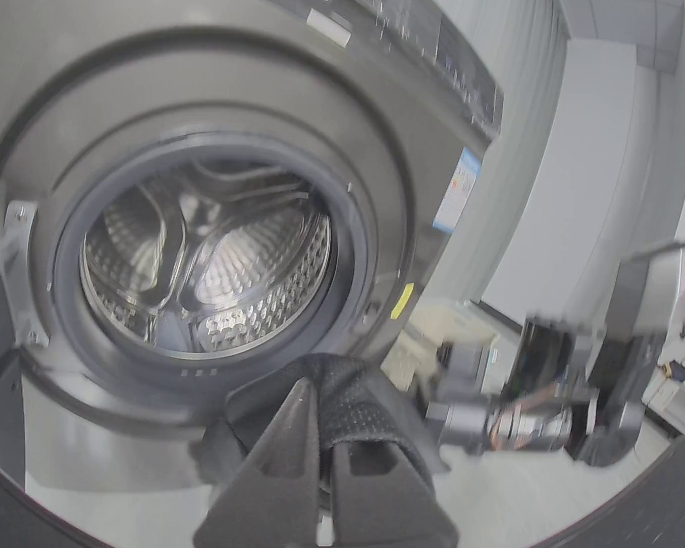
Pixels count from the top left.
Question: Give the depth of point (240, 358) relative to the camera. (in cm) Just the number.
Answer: 36.2

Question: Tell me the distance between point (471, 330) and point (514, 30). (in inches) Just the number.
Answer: 65.0

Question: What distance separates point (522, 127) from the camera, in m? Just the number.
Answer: 1.405

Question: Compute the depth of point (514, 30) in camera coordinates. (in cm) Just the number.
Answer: 95.7

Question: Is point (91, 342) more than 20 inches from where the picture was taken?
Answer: no

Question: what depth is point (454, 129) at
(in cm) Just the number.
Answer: 27.8

